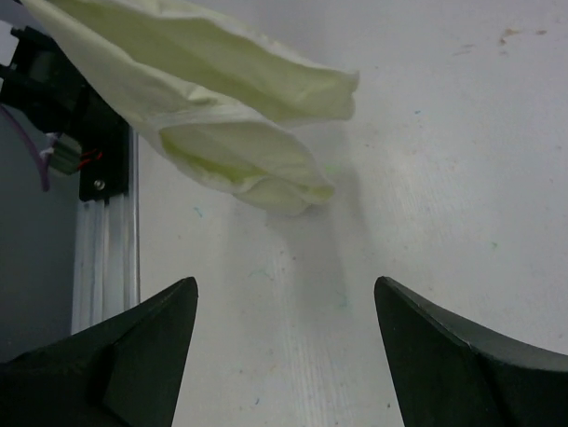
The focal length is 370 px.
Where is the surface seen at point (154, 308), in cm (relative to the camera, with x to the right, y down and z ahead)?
(-3.8, 2.8, 10.7)

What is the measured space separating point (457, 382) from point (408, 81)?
15.38 inches

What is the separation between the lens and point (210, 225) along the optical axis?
0.422 m

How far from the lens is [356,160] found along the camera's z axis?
1.293 feet

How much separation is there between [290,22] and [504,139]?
304 millimetres

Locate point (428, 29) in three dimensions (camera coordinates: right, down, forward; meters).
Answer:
(0.167, -0.213, 0.420)

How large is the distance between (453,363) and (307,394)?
28.8 cm

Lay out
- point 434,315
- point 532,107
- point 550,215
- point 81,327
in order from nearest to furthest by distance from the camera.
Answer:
1. point 434,315
2. point 550,215
3. point 532,107
4. point 81,327

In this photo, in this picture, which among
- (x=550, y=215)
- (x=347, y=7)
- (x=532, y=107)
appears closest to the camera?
(x=550, y=215)

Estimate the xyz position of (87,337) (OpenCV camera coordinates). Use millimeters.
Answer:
(-46, 29, 85)

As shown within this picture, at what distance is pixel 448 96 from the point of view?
0.387 meters

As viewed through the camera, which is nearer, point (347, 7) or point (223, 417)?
point (223, 417)

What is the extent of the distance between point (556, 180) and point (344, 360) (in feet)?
0.839

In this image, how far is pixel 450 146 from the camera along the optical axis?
0.369 metres

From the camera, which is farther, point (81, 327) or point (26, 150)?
point (26, 150)

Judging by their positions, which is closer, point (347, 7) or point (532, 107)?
point (532, 107)

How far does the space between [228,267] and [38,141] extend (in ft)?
1.219

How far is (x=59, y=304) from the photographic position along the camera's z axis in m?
0.443

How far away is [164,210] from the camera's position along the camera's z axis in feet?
1.468

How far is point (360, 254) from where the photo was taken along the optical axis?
36.1 cm

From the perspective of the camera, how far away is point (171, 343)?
4.53 inches

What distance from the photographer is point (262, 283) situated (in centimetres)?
38.1

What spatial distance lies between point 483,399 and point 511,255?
11.96 inches
